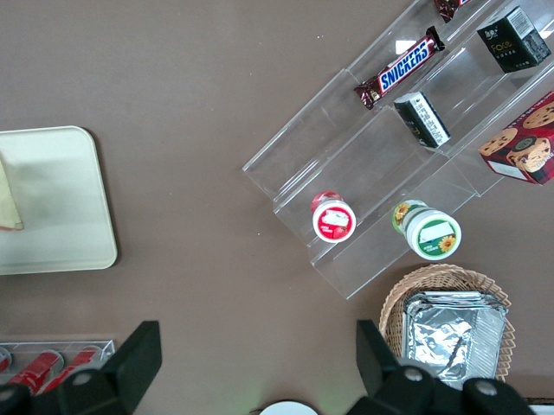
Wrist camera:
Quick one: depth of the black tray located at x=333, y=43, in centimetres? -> I can't spot any black tray.
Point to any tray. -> x=60, y=199
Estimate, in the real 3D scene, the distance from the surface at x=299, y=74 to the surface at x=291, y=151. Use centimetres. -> around 12.3 centimetres
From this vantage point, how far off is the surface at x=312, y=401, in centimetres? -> around 70.4 centimetres
